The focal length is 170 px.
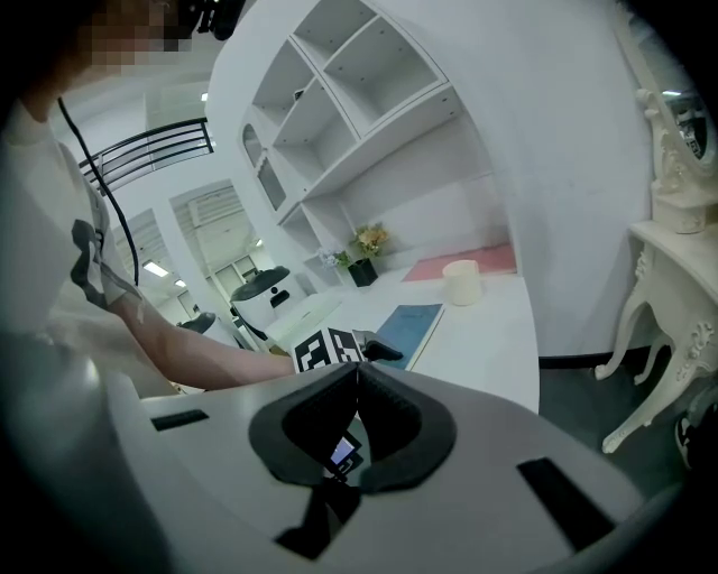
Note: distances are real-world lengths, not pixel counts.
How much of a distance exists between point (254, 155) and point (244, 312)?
104.8 centimetres

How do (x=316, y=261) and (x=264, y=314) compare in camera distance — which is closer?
(x=316, y=261)

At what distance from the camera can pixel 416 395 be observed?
6.6 centimetres

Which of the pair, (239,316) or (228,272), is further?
(228,272)

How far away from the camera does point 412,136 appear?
487mm

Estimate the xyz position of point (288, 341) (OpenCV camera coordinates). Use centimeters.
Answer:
(-27.2, 22.9, 60.6)

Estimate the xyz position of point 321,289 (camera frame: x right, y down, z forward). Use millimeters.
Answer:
(-240, 50, 1044)

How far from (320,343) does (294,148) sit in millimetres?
938

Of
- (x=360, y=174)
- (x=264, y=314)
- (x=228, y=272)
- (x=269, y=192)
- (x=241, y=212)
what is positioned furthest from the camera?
(x=228, y=272)

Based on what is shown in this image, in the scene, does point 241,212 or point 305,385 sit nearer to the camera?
point 305,385

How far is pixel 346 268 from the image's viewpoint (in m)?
0.846

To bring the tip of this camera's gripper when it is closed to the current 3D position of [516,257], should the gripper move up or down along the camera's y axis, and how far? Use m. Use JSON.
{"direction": "up", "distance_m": 0.117}

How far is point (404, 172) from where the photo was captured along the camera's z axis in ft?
2.020

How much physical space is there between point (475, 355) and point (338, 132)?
3.201 feet

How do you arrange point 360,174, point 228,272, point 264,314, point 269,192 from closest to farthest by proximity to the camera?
1. point 360,174
2. point 269,192
3. point 264,314
4. point 228,272

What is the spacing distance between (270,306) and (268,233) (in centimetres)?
82.4

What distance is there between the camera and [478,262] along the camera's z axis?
1.651 ft

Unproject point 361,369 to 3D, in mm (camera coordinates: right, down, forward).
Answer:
(1, 53, 96)

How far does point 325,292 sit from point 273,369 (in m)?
0.807

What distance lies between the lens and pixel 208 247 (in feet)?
10.416

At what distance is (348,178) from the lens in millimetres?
715

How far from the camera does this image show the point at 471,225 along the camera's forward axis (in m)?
0.569

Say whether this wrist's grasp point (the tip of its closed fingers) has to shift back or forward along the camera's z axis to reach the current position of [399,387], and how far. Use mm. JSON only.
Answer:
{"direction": "back", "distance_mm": 33}

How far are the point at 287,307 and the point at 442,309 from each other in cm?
114.3

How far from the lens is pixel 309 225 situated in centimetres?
100.8

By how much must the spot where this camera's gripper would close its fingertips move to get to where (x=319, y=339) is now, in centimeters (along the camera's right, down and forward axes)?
(-4.0, 1.3, 8.2)

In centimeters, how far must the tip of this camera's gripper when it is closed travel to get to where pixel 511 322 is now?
35.3
